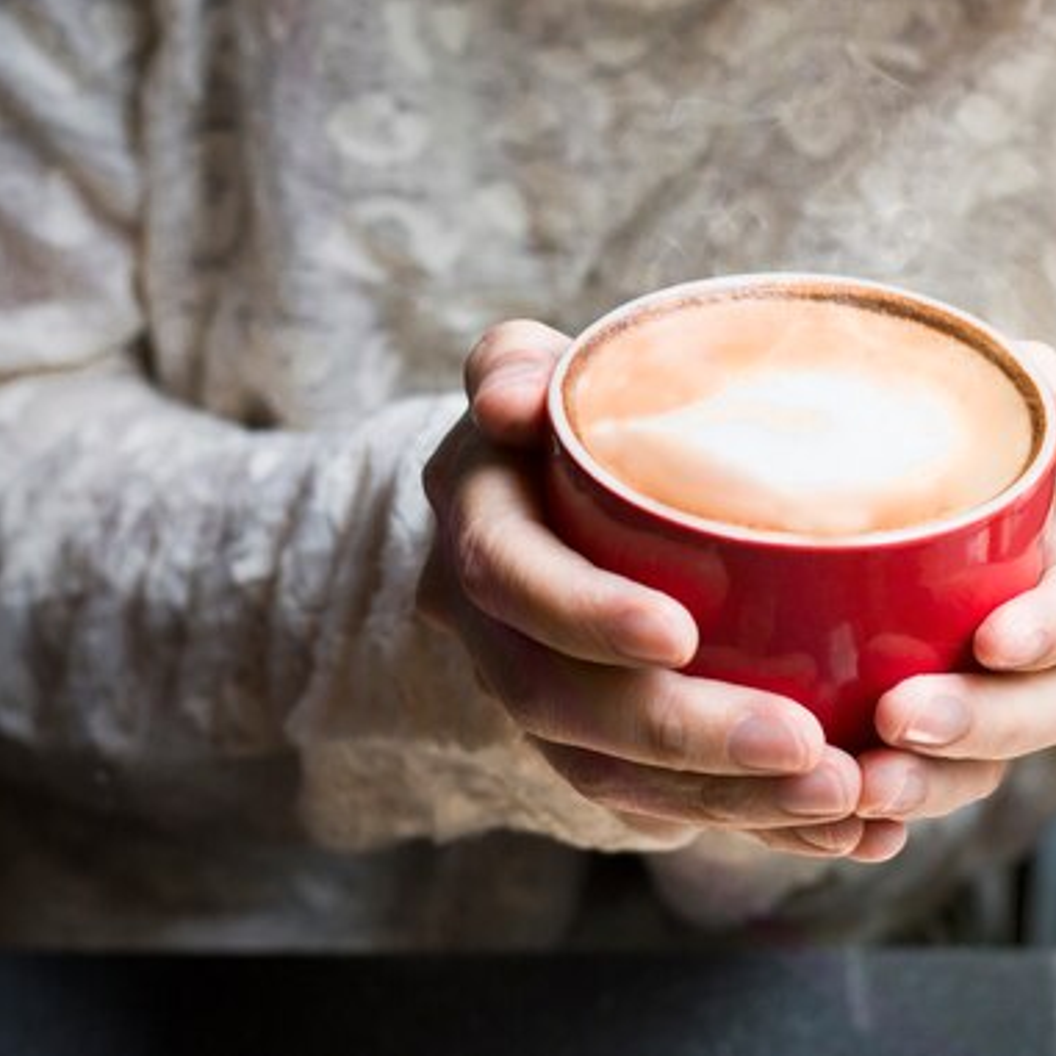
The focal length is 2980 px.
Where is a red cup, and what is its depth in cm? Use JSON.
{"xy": [816, 580], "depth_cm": 59.5}
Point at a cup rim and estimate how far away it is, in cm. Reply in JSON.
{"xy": [780, 536], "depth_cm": 59.5}
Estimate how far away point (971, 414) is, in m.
0.64
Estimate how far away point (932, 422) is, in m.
0.64
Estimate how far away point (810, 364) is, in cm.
65.7
